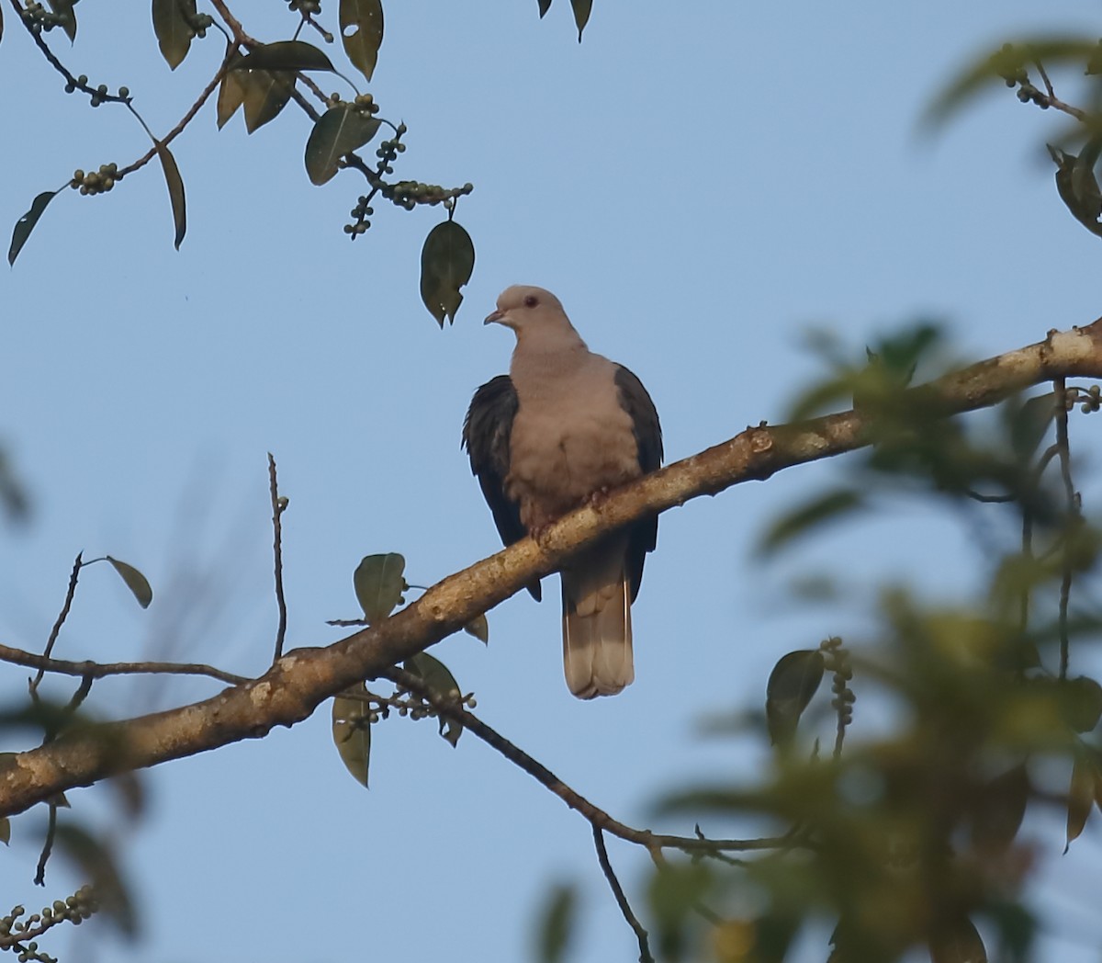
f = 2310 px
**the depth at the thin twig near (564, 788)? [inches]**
Approximately 77.7 inches.

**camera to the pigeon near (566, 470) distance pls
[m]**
Approximately 2.569 metres.

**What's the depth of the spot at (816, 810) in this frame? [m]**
Approximately 1.270 metres.

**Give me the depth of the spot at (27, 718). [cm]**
Approximately 133.2 centimetres.

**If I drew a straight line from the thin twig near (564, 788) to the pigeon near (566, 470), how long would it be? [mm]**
Approximately 655 millimetres.

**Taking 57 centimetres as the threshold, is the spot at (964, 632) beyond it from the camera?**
Yes.

